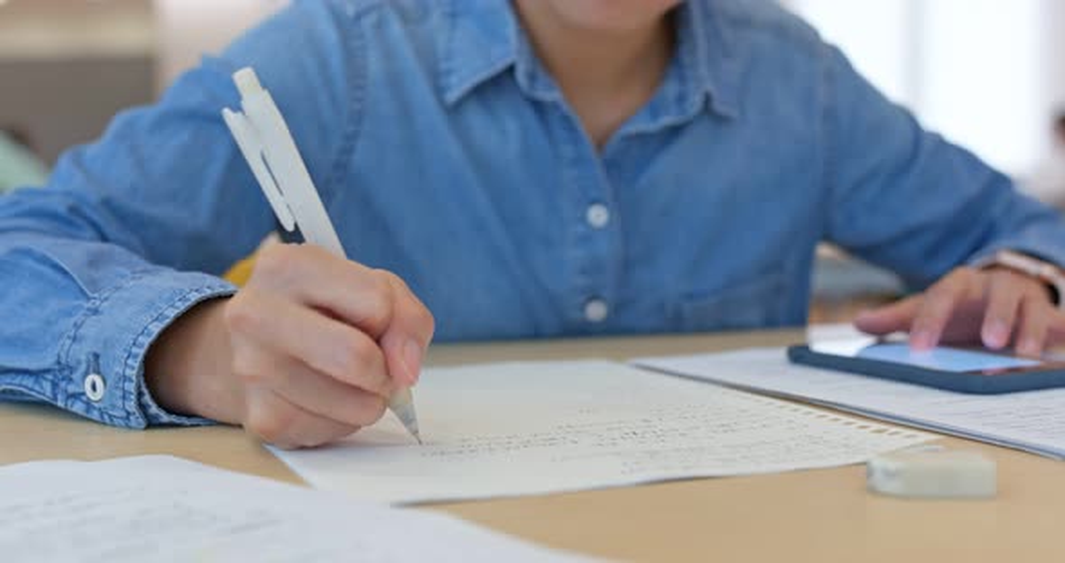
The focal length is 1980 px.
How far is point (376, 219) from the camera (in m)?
1.05
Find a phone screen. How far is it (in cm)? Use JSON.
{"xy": [925, 358], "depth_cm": 88.7}
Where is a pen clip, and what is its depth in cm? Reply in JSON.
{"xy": [260, 165], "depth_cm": 68.2}
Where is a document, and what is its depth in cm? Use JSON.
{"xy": [583, 437], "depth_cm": 68.9}
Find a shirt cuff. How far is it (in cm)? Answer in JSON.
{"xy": [127, 347], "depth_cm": 74.0}
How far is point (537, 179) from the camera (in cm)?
105.6
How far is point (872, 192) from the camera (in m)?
1.18
